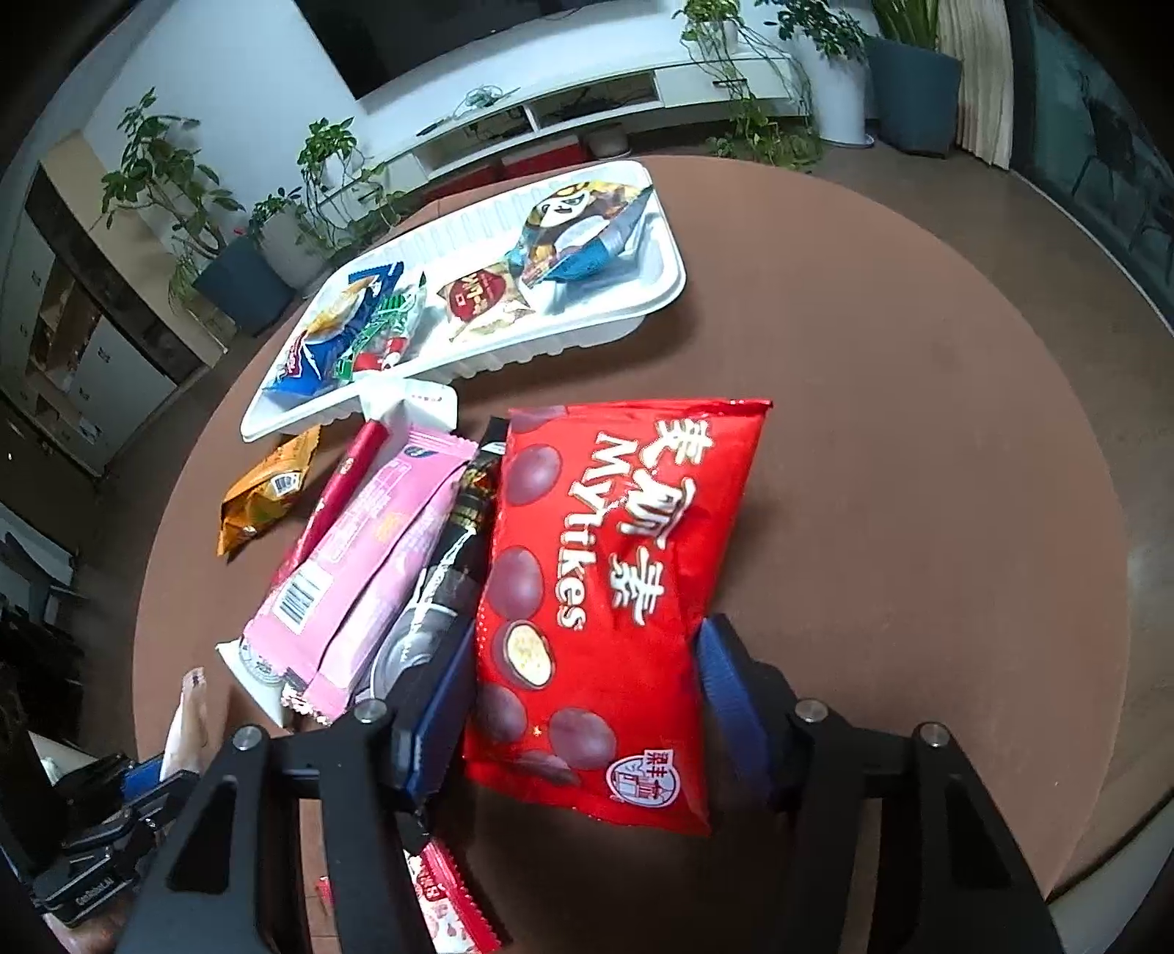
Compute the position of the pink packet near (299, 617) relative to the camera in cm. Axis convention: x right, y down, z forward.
-9.0, 3.4, 11.6
